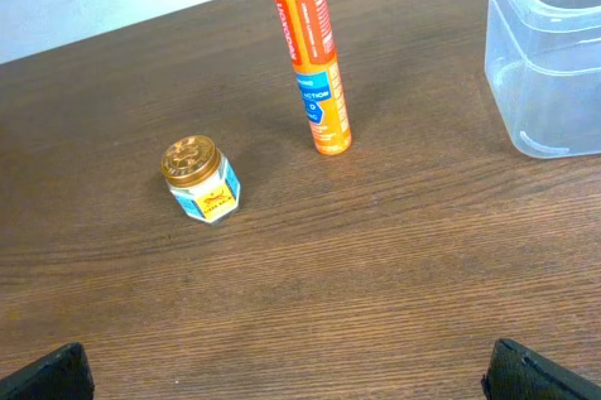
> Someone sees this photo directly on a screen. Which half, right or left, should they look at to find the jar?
Left
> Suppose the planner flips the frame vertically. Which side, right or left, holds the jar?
Left
